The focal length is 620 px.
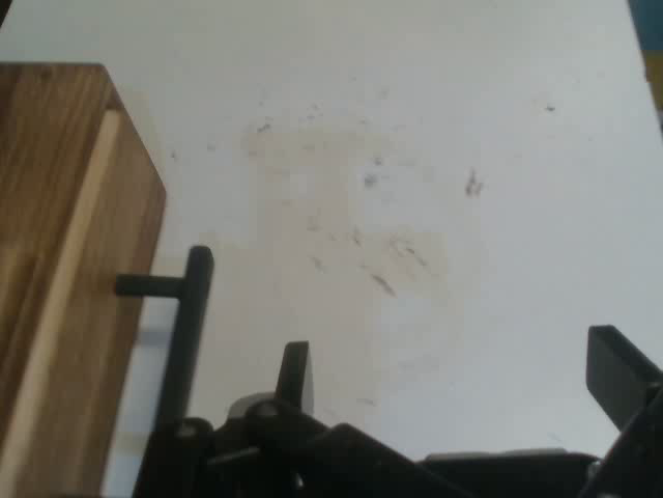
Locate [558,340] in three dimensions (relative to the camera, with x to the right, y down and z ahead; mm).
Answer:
(153, 63, 427)

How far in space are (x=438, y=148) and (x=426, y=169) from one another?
2.3 centimetres

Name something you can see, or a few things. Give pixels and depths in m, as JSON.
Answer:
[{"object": "handle", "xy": [186, 331], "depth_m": 0.365}]

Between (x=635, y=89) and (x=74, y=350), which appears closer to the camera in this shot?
(x=74, y=350)

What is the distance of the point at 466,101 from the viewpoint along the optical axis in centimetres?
52.7

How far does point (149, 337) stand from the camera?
17.01 inches

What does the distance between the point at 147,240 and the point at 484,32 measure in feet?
1.141

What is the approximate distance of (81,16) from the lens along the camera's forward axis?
0.580 meters

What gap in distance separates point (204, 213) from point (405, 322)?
17.3cm

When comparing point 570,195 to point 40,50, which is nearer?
point 570,195

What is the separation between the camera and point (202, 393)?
414 mm

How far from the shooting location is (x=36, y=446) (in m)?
0.300

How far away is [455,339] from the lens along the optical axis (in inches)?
16.91

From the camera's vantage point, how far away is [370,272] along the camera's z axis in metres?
0.454

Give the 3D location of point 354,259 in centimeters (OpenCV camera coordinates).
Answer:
(1.7, 0.9, 45.9)

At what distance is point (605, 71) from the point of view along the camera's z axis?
540 mm

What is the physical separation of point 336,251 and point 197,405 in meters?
0.145

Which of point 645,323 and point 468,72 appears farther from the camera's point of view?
point 468,72
